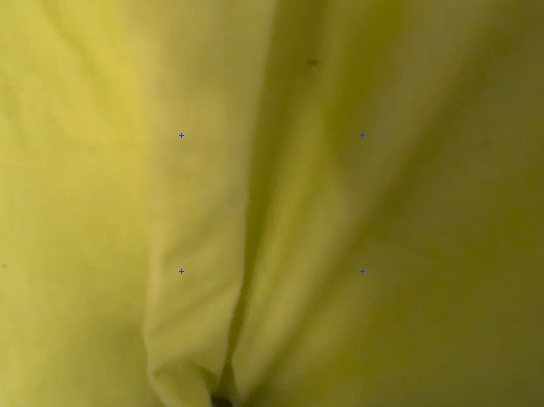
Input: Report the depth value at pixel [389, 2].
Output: around 0.090 metres
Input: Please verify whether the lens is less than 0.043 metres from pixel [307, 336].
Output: no
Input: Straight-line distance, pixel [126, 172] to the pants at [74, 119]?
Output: around 0.014 metres
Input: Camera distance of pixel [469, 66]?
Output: around 0.097 metres
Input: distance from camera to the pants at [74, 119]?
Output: around 0.075 metres
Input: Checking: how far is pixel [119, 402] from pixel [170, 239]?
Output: around 0.036 metres
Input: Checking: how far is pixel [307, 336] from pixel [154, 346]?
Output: around 0.034 metres
